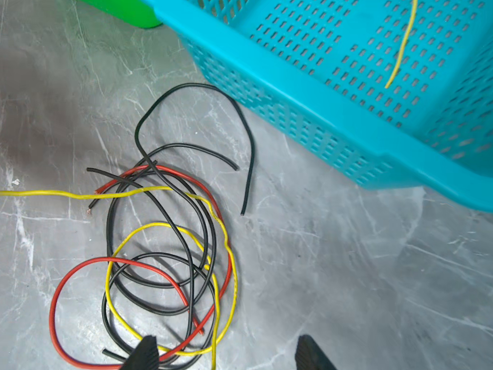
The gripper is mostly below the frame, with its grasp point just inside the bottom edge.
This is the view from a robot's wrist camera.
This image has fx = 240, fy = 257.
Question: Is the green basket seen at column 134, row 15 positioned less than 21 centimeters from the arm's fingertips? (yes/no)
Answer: No.

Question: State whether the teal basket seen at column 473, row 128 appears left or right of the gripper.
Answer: Right, that's it.

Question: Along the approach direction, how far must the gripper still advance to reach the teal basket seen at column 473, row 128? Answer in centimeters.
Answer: About 9.1 centimeters, forward only.

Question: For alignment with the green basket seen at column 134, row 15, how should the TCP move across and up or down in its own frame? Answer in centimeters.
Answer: It's 10.2 centimeters left and 14.5 centimeters up in the gripper's frame.

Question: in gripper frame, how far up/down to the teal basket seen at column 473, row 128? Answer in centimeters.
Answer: In the gripper's own frame, the vertical correction needed to align with the teal basket seen at column 473, row 128 is 6.4 centimeters up.

